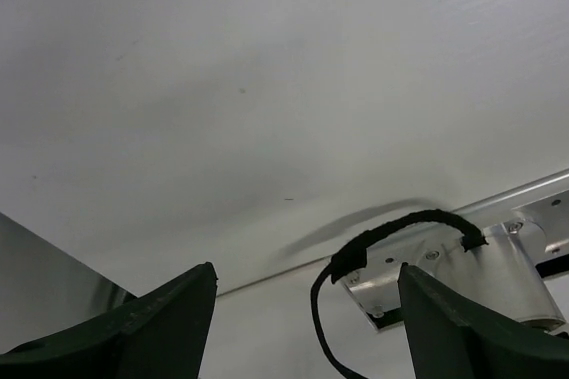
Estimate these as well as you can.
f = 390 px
Prompt: How far is the metal bracket at (558, 213) laterally from where the fingertips are? Use a full sentence.
Response: The side offset from the fingertips to the metal bracket at (558, 213) works out to 163 millimeters to the right.

Prompt: What is the remaining forward travel for the fingers to reach the metal bracket at (558, 213)? Use a full sentence.
Response: The gripper's remaining advance to be level with the metal bracket at (558, 213) is 88 millimeters.

